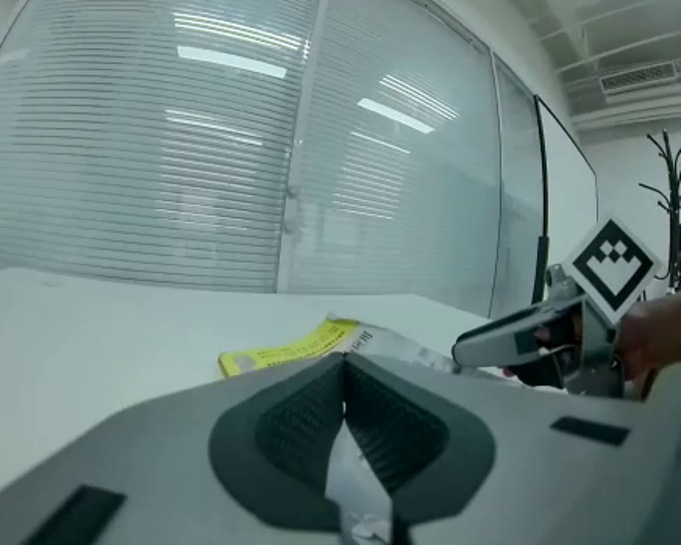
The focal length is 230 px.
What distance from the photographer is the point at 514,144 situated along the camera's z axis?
1051mm

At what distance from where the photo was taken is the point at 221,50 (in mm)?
436

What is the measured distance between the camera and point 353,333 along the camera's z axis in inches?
11.68

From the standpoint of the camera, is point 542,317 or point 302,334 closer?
point 542,317

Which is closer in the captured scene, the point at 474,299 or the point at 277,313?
the point at 277,313

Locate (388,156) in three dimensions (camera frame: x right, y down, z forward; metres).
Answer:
(0.161, -0.381, 0.713)

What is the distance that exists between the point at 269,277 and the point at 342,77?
662 mm

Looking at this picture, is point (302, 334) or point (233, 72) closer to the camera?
point (302, 334)

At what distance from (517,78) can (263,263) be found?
1.89m

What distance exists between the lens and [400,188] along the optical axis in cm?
75.4

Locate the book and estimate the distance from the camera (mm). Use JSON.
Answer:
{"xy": [289, 349], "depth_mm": 288}

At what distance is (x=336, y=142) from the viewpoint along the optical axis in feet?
2.07

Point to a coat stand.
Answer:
(673, 216)

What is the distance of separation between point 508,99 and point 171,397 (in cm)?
175.9

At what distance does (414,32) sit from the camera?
67.0 cm

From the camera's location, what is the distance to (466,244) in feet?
3.11

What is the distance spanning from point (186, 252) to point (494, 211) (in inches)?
49.88

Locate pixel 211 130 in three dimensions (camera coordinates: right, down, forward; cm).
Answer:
(-33.1, -35.2, 48.5)

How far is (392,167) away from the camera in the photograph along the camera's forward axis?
28.62 inches
